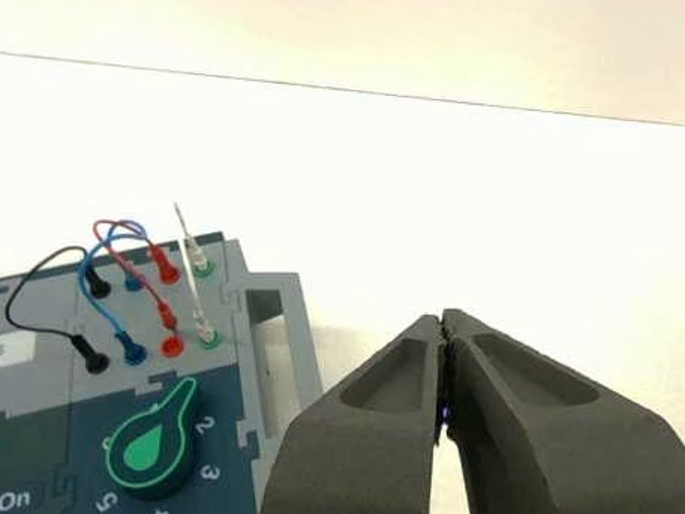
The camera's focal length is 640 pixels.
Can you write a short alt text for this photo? A dark robot gripper points toward a white surface beside a grey and teal board with colourful cables and a green knob.
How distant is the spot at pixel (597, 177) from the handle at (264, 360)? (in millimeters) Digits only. 333
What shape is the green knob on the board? It is round with a long pointer sticking out, a bit like a teardrop.
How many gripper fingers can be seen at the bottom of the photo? There are two gripper fingers.
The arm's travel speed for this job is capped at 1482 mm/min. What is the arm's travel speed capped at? 1482 mm/min
